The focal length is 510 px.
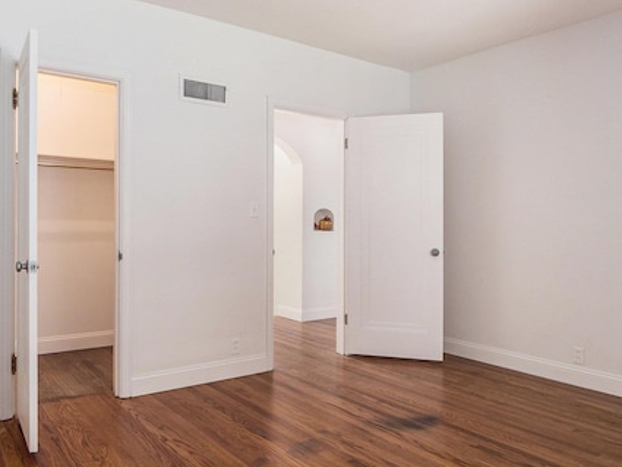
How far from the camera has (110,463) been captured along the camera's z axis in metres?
2.39

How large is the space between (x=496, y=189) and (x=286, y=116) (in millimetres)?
2605

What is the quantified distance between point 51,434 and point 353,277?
2.77m

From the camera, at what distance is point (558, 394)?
3.71 metres

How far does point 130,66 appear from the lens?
3328 mm

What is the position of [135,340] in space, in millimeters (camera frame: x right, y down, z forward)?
(-1186, 719, 3344)

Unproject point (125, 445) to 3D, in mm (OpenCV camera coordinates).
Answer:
(-970, 1104, 2583)

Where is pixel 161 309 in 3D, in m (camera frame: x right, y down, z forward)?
(-1.05, 0.53, 3.48)

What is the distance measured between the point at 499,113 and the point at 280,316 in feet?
11.5

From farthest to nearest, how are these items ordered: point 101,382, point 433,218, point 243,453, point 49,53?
point 433,218 > point 101,382 > point 49,53 > point 243,453

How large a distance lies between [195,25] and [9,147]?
1.58 m

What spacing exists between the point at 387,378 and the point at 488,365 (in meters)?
1.05

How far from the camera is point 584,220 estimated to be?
12.9ft

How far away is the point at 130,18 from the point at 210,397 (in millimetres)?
2613

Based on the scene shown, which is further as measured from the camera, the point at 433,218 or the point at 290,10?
the point at 433,218

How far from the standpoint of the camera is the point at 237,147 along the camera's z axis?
3.87 m

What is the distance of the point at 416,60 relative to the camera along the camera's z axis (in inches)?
190

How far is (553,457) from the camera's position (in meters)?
2.66

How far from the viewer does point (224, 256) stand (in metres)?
3.80

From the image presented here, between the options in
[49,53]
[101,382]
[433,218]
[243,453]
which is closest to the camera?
[243,453]

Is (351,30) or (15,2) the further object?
(351,30)

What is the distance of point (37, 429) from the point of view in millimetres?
2556
